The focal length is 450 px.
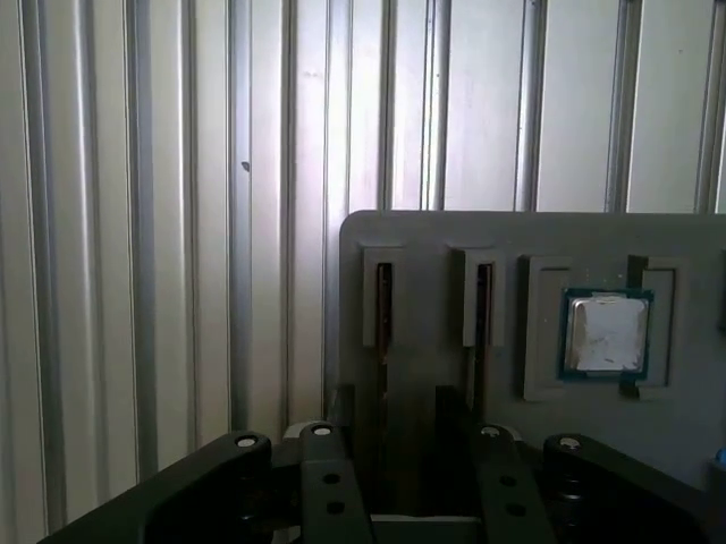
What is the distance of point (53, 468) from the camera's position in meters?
0.195

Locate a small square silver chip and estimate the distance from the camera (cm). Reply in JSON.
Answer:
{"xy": [607, 331], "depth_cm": 17.4}

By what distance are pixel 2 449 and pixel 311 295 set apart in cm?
15.1

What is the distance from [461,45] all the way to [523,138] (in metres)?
0.046

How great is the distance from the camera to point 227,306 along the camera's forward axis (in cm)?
19.0

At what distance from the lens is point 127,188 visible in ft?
0.603

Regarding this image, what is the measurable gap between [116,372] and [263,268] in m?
0.079

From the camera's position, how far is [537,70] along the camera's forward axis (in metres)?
0.183

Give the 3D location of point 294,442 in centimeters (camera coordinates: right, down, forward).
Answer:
(-1.8, 4.3, 11.6)

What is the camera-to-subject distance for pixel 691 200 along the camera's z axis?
7.45 inches

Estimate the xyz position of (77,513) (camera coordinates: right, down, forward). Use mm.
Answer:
(-127, 105, 197)

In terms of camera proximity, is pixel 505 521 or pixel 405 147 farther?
pixel 405 147

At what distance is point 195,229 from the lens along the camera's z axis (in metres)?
0.186

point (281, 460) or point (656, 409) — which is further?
point (656, 409)

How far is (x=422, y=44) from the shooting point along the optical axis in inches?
7.14

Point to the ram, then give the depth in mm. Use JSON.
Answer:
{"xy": [385, 297], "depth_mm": 162}

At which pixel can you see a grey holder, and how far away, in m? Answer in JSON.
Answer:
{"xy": [431, 238], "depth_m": 0.179}

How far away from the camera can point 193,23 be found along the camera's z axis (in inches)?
7.03

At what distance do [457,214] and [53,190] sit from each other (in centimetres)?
16.6

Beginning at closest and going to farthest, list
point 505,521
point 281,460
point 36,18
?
point 505,521 → point 281,460 → point 36,18
